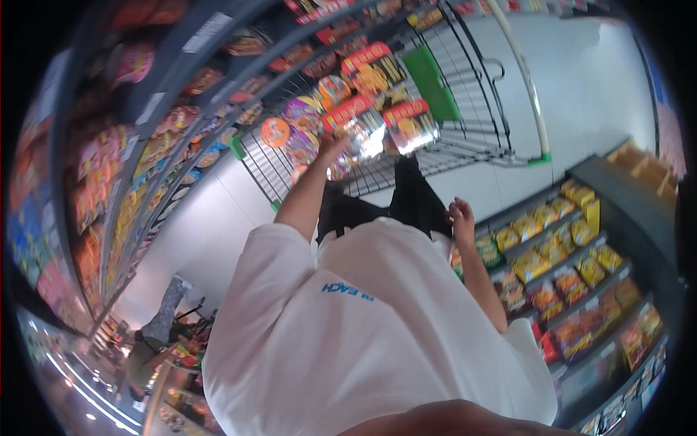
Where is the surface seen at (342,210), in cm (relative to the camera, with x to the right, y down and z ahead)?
(-3.8, -11.0, 121.1)

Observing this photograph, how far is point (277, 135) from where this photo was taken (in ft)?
2.395

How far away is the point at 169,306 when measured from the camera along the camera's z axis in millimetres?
1520

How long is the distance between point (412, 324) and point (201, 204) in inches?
68.46

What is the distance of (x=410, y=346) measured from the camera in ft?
0.692

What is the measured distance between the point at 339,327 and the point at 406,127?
67.3 centimetres

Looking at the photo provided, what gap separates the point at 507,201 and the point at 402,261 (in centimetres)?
144.7

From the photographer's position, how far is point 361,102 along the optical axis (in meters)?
0.627

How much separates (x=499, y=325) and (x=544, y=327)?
766mm

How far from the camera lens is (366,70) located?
58.0 centimetres

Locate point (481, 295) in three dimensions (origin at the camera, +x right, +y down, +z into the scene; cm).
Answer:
(30.7, 14.8, 43.9)

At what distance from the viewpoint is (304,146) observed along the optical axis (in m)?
0.763

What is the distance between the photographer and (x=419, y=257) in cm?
38.6

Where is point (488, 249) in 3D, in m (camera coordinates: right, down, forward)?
(0.935, 0.123, 1.303)

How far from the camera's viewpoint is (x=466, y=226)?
53.0cm

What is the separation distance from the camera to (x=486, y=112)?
17.08 inches

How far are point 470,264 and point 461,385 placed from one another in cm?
38.4

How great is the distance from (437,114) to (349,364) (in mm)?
741
